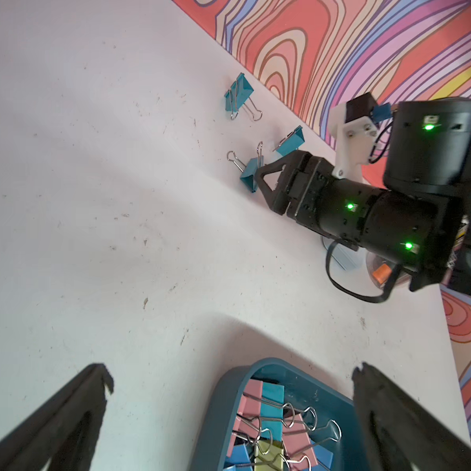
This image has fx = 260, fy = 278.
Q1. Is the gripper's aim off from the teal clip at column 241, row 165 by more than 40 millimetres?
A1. no

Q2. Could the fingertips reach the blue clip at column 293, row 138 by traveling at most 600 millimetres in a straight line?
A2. yes

